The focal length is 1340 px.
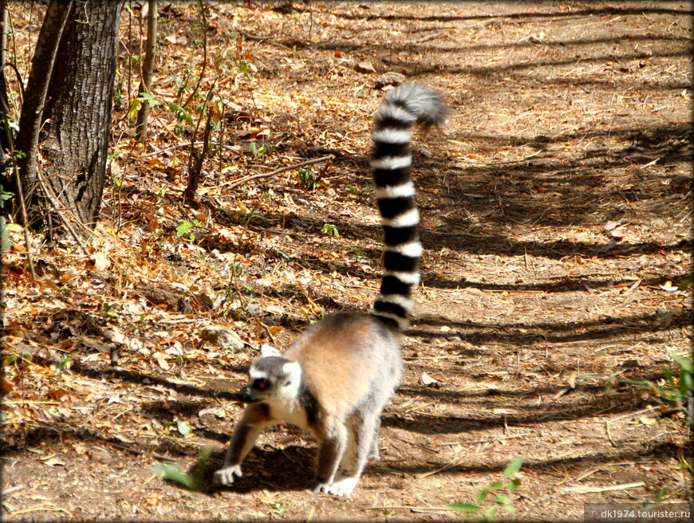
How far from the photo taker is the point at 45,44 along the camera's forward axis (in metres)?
8.44

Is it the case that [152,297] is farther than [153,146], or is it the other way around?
[153,146]

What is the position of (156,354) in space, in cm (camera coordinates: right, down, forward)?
(-120, 59, 850)

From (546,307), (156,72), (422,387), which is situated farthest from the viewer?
(156,72)

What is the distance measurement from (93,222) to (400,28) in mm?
12409

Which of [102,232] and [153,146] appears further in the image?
[153,146]

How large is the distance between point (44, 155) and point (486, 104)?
9.28 meters

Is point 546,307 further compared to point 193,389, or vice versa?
point 546,307

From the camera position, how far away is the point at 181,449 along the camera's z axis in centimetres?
723

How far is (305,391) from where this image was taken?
6910 millimetres

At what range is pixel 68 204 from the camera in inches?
384

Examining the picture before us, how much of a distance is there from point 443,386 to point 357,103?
8.83 meters

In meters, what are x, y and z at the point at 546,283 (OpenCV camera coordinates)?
(1.71, 0.19, 11.53)

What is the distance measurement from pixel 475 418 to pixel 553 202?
603 cm

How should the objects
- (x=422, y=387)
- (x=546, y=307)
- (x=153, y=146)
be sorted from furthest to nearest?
1. (x=153, y=146)
2. (x=546, y=307)
3. (x=422, y=387)

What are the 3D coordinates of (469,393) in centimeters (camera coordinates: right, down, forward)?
(81, 87, 887)

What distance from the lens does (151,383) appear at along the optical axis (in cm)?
807

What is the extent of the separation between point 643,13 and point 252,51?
6.89 meters

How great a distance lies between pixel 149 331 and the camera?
29.0ft

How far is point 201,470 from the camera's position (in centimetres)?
695

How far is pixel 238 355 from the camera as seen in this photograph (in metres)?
8.96

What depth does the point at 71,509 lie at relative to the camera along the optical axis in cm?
601

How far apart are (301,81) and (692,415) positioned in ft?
39.5
